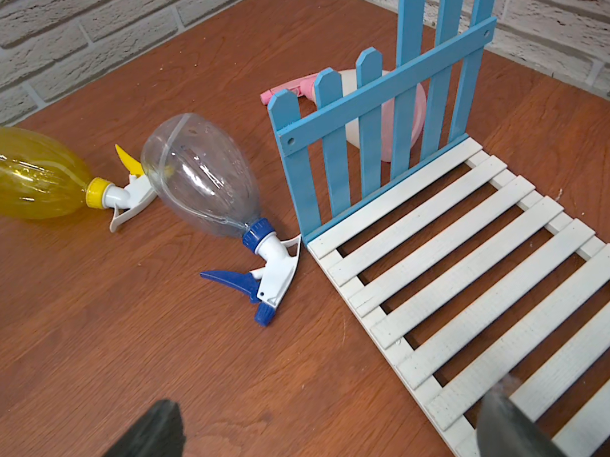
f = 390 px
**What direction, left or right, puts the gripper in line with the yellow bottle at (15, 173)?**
Left

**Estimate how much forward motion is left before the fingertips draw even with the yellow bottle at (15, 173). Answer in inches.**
About 11.8 in

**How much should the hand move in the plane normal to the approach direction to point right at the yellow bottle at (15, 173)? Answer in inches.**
Left 12.9 in / down 2.5 in

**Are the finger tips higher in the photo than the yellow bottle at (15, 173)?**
No

